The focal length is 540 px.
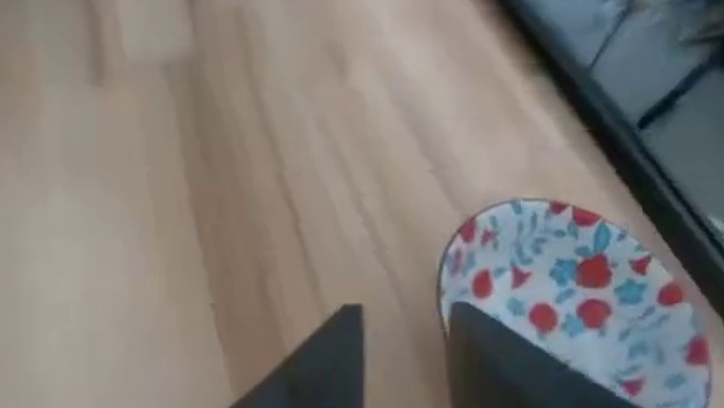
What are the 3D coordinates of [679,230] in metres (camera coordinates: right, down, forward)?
(0.194, 0.016, 0.332)

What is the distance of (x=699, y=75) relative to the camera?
2004 millimetres

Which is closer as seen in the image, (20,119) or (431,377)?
(431,377)

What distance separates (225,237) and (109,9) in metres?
0.199

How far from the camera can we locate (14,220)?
256mm

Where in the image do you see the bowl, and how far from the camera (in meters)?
(580, 297), 0.273 meters

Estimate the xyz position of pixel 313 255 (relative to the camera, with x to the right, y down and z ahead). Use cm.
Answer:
(-2.5, 2.7, 27.9)

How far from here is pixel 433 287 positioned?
0.923 ft

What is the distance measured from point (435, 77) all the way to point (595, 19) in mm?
2024

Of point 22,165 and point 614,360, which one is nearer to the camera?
point 614,360

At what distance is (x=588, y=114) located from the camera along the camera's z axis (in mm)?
386

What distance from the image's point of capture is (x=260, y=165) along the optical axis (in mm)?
308

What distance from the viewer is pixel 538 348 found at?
0.083 m

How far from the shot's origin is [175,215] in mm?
276

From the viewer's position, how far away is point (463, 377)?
0.299 ft

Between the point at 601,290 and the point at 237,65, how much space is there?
255mm

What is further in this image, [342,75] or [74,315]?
[342,75]

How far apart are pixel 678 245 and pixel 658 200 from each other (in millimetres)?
31
